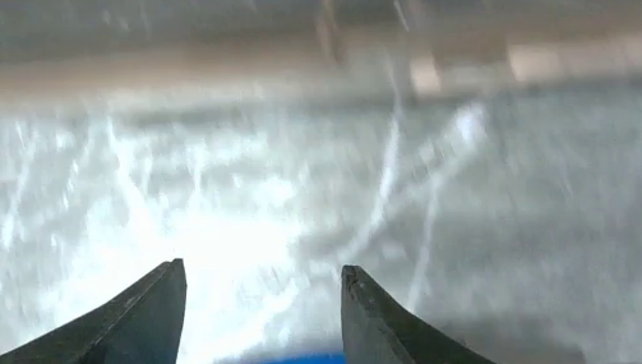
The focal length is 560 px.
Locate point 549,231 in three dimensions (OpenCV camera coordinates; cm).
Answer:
(8.5, 1.9, 21.2)

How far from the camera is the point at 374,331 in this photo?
97 millimetres

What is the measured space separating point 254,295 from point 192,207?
0.05m

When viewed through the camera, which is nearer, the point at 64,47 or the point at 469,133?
the point at 469,133

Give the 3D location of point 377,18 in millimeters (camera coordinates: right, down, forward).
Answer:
(22, -65, 227)

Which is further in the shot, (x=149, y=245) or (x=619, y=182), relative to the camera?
(x=149, y=245)

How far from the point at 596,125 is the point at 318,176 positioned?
0.10 metres

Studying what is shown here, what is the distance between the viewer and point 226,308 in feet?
0.75

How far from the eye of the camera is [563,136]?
214 millimetres

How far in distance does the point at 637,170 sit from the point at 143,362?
0.19 m

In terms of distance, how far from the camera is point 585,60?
21.4 centimetres

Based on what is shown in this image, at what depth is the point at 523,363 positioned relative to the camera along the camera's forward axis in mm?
211

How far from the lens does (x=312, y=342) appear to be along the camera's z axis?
0.22 meters

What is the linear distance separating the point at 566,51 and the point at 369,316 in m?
0.16

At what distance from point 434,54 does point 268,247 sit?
10.1cm

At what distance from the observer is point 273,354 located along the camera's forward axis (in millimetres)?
225

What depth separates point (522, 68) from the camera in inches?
8.54

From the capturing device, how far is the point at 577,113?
0.21 meters

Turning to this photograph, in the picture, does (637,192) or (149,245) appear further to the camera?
(149,245)

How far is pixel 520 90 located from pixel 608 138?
0.118 ft

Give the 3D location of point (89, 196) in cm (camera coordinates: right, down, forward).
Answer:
(-10.4, 0.6, 24.2)
